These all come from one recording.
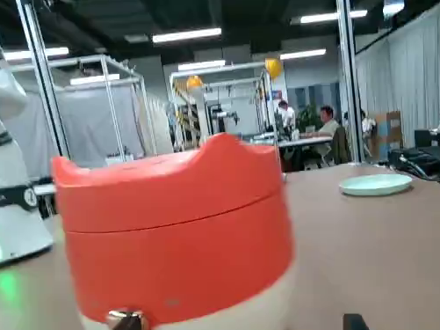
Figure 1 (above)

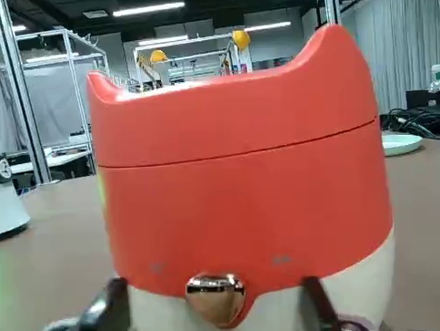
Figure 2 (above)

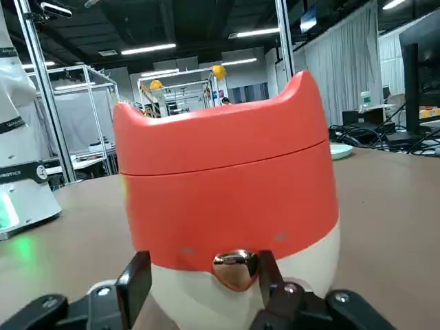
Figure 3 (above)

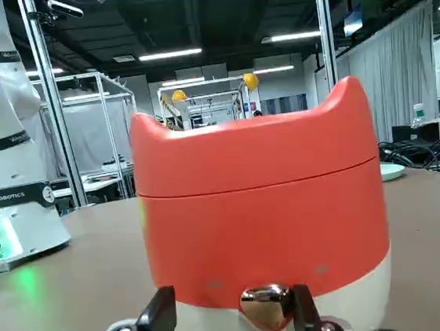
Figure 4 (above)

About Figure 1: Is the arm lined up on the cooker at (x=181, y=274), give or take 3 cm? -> No.
